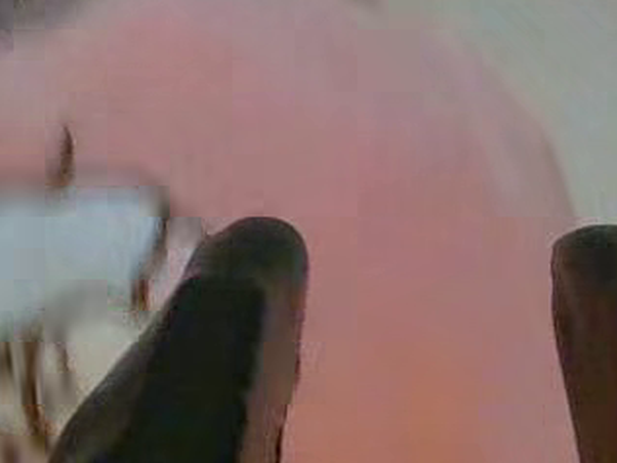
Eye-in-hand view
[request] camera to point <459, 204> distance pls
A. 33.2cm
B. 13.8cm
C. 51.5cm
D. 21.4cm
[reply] D.
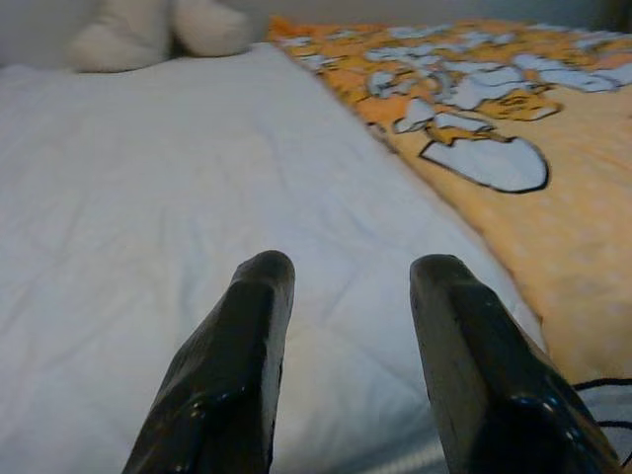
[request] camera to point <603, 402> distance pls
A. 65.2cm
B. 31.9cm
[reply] B.
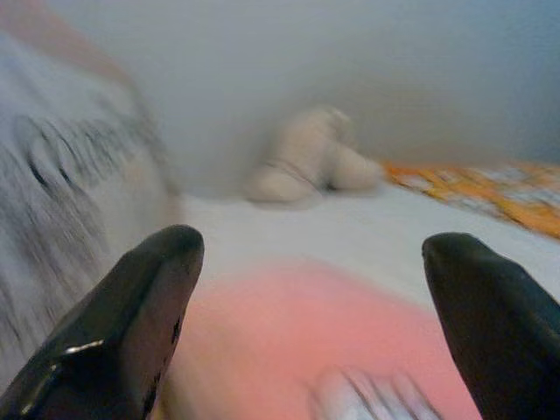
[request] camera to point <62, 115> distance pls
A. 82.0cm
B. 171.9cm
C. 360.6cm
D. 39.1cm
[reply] D.
